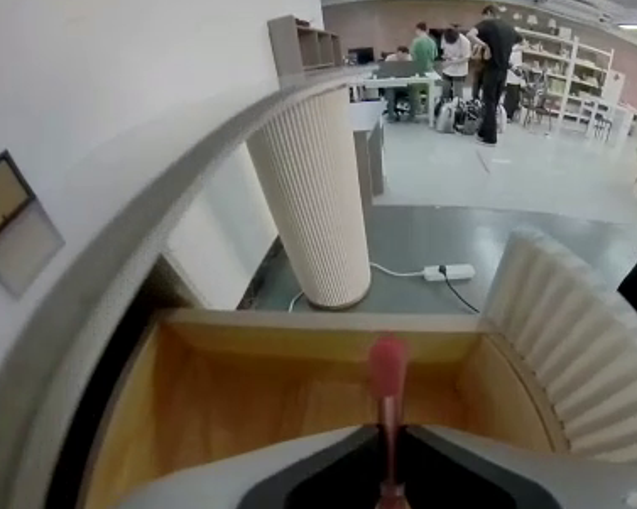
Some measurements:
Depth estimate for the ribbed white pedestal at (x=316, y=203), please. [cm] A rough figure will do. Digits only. 74
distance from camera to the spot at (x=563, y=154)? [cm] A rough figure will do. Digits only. 241
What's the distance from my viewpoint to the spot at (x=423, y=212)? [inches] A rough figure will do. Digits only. 53
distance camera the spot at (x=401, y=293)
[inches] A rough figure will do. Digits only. 38
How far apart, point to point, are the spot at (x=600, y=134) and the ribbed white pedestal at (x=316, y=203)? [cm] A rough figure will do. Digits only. 578
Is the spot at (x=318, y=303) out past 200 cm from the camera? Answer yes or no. no
